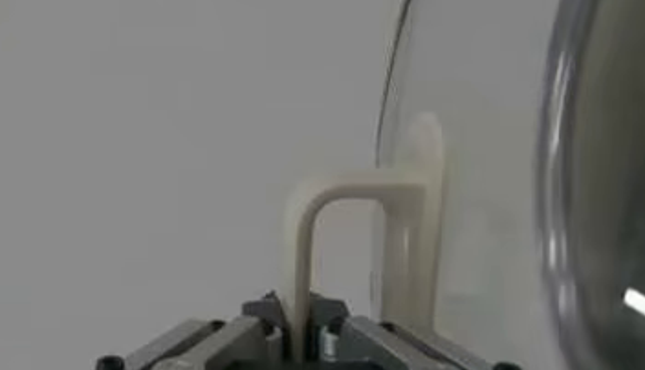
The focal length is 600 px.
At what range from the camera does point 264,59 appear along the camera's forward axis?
523 millimetres

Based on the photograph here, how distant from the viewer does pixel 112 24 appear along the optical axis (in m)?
0.497

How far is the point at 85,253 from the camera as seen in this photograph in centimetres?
56.5

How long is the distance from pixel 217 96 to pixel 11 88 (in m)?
0.181

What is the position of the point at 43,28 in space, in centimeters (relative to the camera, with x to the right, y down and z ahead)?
(-24.0, -13.4, 49.1)

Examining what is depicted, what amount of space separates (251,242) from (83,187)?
16.6cm

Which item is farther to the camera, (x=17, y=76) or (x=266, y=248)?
(x=266, y=248)

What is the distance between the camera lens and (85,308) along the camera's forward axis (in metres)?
0.588

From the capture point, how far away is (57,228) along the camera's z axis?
553 millimetres

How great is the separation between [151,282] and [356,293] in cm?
20.1

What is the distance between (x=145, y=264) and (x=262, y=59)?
0.229 m

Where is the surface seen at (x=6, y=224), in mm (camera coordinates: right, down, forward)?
(-299, 38, 546)

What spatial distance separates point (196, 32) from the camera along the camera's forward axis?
0.508m

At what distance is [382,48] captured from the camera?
1.741 feet

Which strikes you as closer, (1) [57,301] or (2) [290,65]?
(2) [290,65]

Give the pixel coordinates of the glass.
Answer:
(596, 185)

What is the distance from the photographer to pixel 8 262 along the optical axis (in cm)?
56.0
